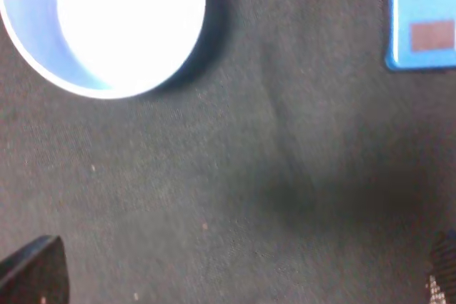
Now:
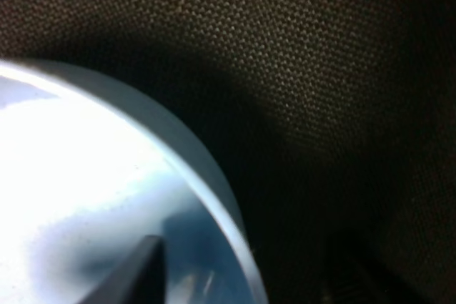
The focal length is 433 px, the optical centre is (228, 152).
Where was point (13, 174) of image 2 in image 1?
out of view
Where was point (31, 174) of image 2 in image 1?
out of view
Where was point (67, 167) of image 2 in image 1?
out of view
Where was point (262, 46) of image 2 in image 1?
out of view
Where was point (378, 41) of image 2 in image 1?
out of view
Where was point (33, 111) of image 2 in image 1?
out of view
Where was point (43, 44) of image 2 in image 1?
out of view
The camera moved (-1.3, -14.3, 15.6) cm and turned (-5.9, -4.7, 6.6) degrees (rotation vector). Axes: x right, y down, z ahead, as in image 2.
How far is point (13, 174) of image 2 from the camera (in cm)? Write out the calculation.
In image 1: out of view, so can't triangulate
Estimated depth ≈ 13.0 cm
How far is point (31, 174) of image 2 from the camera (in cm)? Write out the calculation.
In image 1: out of view, so can't triangulate
Estimated depth ≈ 13.0 cm
